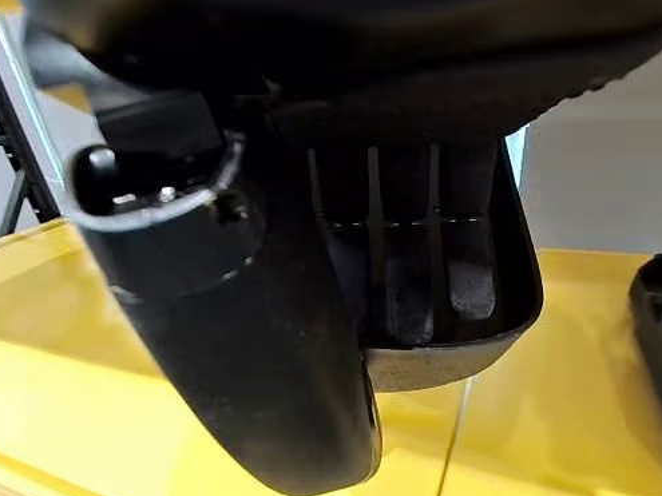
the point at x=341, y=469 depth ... 3.1 inches.
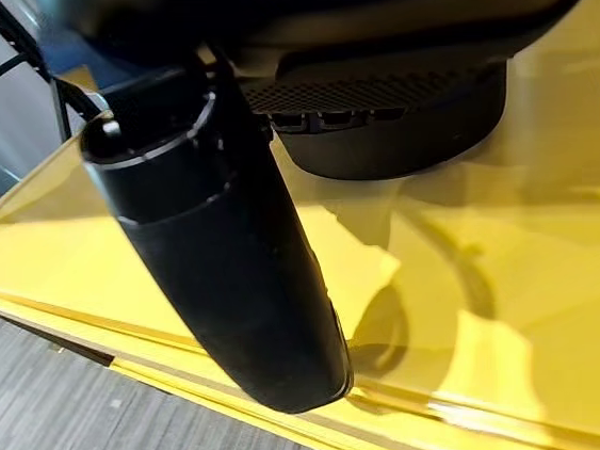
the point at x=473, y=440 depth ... 4.1 inches.
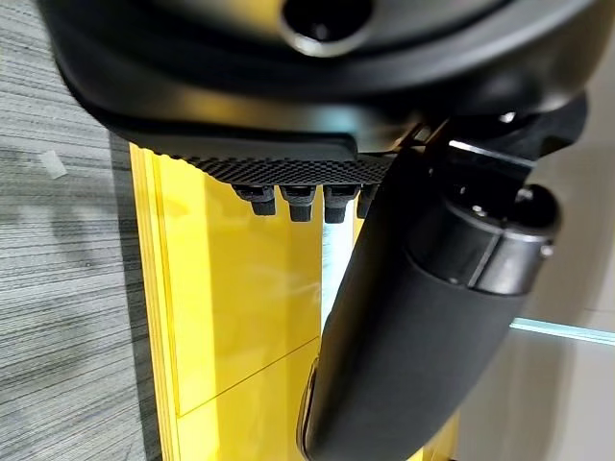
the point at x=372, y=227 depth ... 2.7 inches.
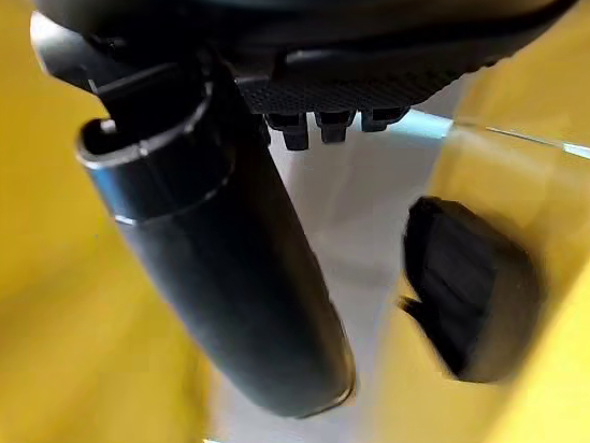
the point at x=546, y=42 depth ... 3.9 inches.
